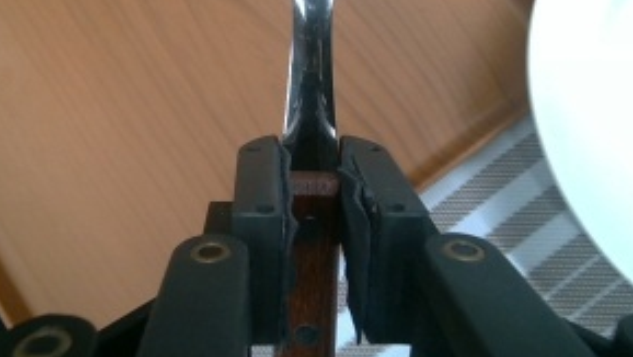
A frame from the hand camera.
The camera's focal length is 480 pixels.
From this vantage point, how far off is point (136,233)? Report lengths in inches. Roughly 8.1 inches from the viewpoint.
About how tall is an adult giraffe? An adult giraffe is usually about 4.5 to 5.5 metres tall.
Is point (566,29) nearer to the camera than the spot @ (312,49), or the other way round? The spot @ (312,49), I think.
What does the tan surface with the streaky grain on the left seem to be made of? It seems to be made of wood.
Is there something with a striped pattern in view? Yes, there is.
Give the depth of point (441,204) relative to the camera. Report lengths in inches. It's roughly 8.5 inches from the lens.
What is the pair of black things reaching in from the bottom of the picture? The gripper's jaws
